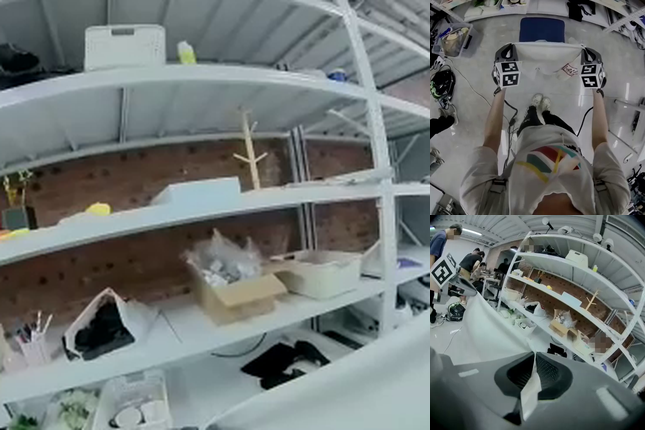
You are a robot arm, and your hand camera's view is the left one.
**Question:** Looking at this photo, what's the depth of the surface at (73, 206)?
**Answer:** Approximately 1237 mm.

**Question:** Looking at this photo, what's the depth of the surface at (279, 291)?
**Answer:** Approximately 777 mm.

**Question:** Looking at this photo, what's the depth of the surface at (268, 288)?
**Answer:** Approximately 790 mm.

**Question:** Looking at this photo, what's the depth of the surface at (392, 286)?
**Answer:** Approximately 1073 mm.

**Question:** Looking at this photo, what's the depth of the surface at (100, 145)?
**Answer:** Approximately 1250 mm.

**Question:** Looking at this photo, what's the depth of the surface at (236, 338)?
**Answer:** Approximately 782 mm.

